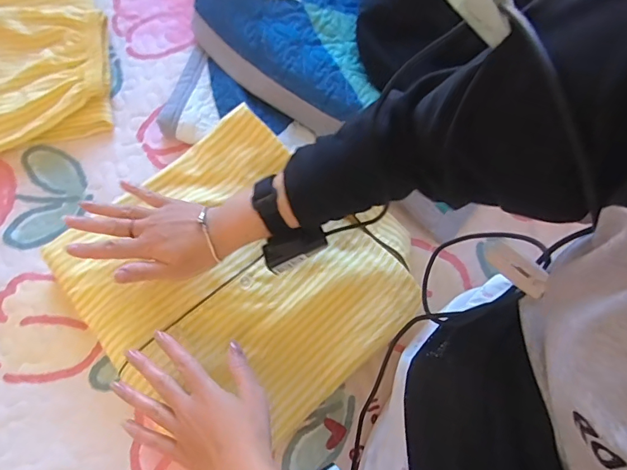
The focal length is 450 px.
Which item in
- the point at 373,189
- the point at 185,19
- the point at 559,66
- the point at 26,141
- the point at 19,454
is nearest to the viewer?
the point at 559,66

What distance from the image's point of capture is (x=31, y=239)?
537 mm

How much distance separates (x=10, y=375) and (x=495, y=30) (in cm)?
55.7

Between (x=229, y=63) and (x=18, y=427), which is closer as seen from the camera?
(x=18, y=427)

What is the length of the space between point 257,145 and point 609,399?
1.409 ft

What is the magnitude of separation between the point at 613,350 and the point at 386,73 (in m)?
0.435

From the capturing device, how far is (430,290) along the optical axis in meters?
0.549

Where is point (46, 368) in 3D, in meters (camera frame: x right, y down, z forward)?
(-0.291, 0.146, 0.488)

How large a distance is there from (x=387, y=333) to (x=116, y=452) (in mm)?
311

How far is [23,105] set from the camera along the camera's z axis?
0.555m

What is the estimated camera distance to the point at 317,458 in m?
0.481

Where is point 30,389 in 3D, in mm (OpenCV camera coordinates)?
(-305, 167, 483)

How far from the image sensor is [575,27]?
19.3 cm

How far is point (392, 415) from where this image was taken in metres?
0.448

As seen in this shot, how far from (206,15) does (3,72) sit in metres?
0.279

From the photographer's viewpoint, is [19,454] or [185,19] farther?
[185,19]

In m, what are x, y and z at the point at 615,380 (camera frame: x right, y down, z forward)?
(0.137, 0.066, 0.204)

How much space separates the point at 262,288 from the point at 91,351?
0.660 feet

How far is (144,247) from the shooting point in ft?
1.475

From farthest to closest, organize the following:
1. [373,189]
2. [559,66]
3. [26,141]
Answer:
1. [26,141]
2. [373,189]
3. [559,66]

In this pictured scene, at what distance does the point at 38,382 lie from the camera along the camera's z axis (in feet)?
1.593

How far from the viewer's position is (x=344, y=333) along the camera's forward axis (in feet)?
1.628

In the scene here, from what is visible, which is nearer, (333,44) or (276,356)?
(276,356)
